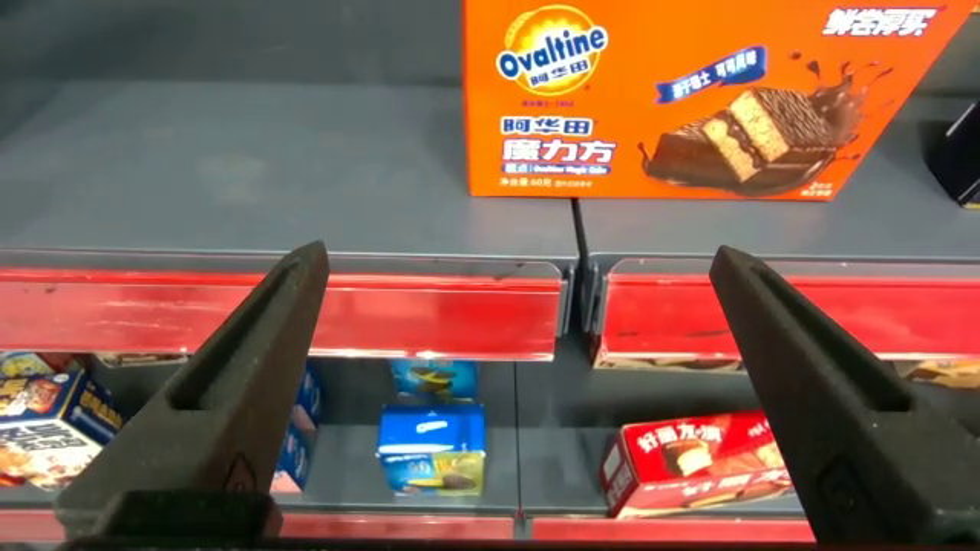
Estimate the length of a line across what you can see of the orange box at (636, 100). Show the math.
Actual size ≈ 17.4 cm
Opposite edges: (466, 100), (904, 100)
Size in pixels = 904 - 466 = 438 px
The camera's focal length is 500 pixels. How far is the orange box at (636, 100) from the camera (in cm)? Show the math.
Depth = focal length * actual size / size in pixels = 500 * 17.4 / 438 = 19.9 cm
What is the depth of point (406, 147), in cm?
26.6
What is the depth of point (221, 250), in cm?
22.1
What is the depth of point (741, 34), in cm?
17.9
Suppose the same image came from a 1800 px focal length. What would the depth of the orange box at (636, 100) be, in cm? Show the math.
Depth = focal length * actual size / size in pixels = 1800 * 17.4 / 438 = 71.5 cm
